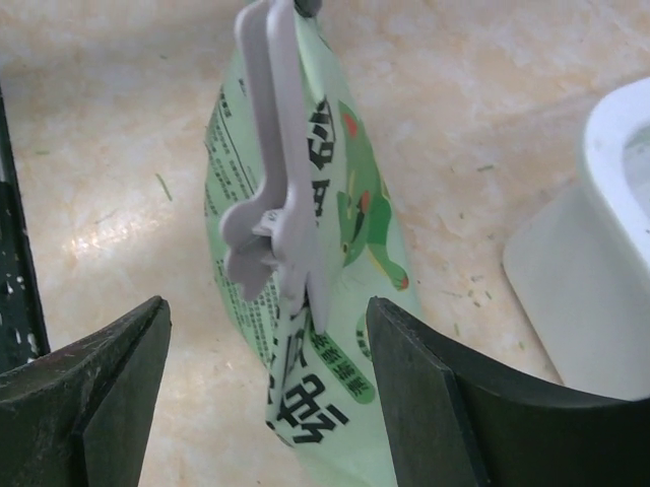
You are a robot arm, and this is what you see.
[request] Am I to the right of the litter box at <649, 127>, meaning I should slide left?
[reply] No
[request] Along the tool's pointing axis, how far past the tip is the litter box at <649, 127>? Roughly is fine. Answer in a sentence.
[reply] The litter box at <649, 127> is 10 cm ahead.
[request] The white clip at <269, 233> within 4 cm of the fingers' ends?
[reply] Yes
